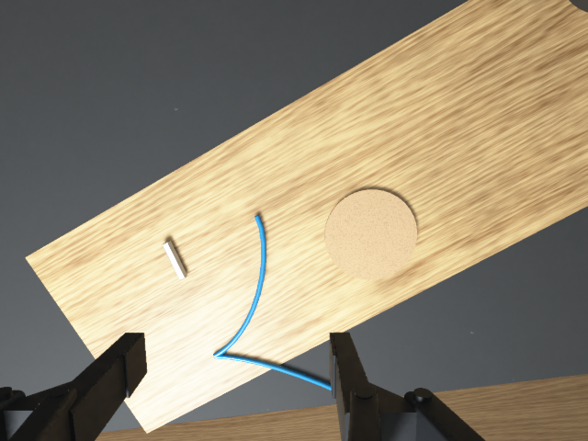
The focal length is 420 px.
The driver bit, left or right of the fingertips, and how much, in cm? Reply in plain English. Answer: With respect to the gripper tips, the lateral displacement of the driver bit is 10.7 cm to the left.
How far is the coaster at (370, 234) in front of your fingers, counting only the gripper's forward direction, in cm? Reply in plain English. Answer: For the fingertips to be even with the coaster, the arm must advance 27.8 cm.
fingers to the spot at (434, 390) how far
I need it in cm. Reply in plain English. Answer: The straight-line distance between the gripper tips and the spot at (434, 390) is 38.1 cm.
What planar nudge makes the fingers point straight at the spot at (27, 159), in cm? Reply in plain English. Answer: The planar move that aligns the end effector with the spot at (27, 159) is 25.3 cm to the left and 6.2 cm up.
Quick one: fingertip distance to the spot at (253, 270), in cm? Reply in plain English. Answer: The distance separating the spot at (253, 270) from the fingertips is 28.7 cm.
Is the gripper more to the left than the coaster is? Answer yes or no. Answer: yes
